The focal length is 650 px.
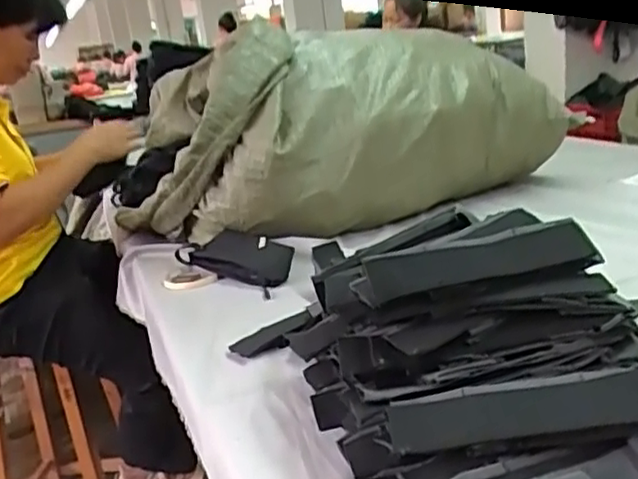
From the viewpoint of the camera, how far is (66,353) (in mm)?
1249

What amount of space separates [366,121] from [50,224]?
0.667m

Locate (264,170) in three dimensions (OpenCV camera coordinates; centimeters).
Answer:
(-9.4, -11.8, 111.9)

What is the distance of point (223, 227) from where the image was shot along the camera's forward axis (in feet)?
3.746

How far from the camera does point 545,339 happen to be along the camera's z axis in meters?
0.502

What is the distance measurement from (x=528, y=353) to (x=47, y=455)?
1.549 meters

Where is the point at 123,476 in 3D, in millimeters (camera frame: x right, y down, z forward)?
(-447, 541, 1493)

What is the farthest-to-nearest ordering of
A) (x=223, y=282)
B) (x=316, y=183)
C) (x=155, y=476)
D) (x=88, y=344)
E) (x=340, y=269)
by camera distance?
1. (x=155, y=476)
2. (x=88, y=344)
3. (x=316, y=183)
4. (x=223, y=282)
5. (x=340, y=269)

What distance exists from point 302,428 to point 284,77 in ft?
2.777

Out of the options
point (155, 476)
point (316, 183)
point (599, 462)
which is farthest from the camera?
point (155, 476)

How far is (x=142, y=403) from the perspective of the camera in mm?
1266

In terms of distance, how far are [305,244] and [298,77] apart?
1.414ft

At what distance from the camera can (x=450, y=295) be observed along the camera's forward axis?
50.8 cm

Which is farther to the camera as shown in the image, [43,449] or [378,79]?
[43,449]

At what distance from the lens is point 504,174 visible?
1.375m

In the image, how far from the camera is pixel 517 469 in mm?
422

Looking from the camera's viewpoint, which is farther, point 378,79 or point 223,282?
point 378,79

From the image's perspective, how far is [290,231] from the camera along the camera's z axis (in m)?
1.152

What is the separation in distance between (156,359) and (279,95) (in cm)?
52.8

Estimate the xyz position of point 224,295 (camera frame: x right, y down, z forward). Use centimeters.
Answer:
(-14.3, 8.5, 99.4)

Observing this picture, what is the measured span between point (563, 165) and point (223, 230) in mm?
849

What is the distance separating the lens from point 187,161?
3.779 feet

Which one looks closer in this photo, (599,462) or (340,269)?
(599,462)
